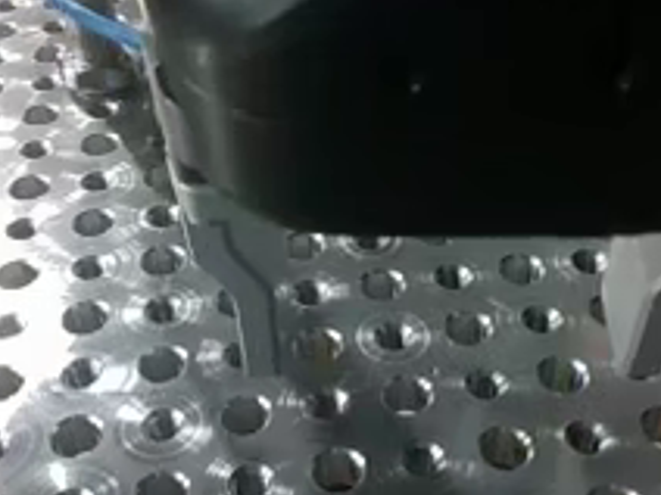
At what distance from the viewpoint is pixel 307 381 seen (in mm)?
168

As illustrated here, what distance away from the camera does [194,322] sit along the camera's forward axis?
0.593ft

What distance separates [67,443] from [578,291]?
3.89 inches

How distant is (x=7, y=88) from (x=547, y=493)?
0.556 feet

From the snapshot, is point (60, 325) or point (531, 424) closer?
point (531, 424)

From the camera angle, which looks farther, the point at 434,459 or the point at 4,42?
the point at 4,42

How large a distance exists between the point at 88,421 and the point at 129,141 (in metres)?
0.082

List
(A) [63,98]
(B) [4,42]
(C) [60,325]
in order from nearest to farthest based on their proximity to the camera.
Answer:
(C) [60,325] < (A) [63,98] < (B) [4,42]

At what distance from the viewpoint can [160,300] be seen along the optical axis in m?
0.186

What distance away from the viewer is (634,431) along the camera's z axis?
6.17 inches

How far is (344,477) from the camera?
15.5 centimetres

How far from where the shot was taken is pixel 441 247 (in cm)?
19.3

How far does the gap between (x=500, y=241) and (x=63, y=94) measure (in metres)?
0.117

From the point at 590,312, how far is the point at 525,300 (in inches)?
0.50

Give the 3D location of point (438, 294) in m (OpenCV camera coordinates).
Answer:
(0.021, 0.009, 0.183)

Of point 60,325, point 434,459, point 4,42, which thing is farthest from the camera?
point 4,42

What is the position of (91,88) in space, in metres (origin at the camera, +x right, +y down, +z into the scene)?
(-0.058, -0.039, 0.240)

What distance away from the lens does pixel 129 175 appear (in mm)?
216

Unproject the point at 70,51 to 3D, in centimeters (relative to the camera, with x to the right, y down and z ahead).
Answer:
(-6.5, -4.9, 24.6)

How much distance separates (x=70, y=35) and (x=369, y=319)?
12.7 centimetres

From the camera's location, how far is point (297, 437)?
0.159m

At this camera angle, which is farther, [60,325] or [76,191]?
[76,191]

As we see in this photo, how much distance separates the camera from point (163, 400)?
16.7cm
